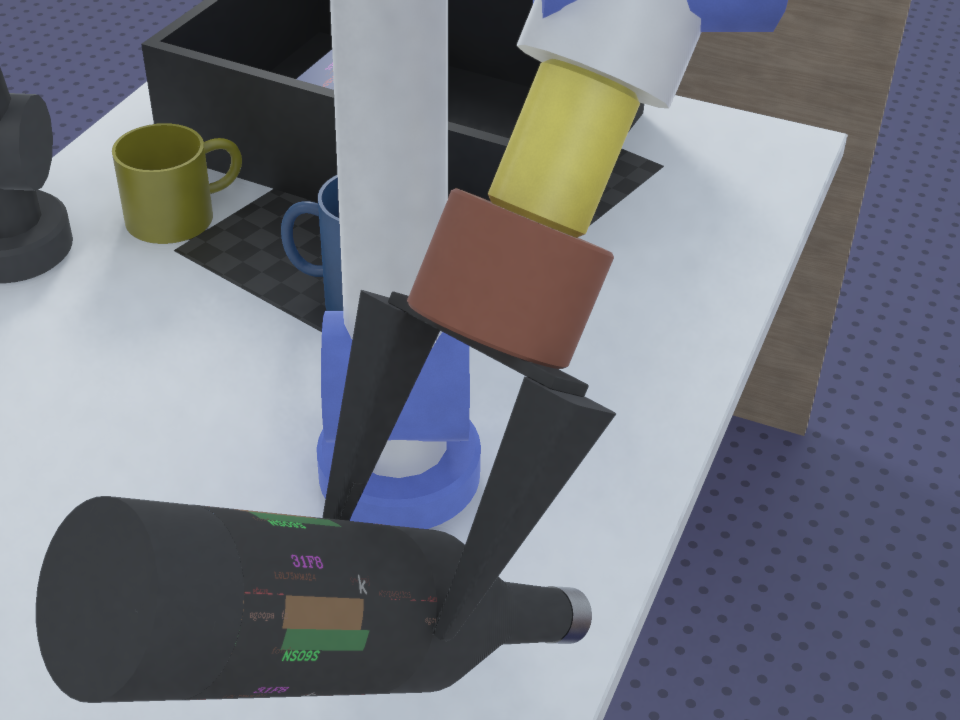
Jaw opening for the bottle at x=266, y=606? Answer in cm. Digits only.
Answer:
7.3
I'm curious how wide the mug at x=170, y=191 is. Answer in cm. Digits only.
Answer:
11.7
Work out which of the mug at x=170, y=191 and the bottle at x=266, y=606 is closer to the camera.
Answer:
bottle
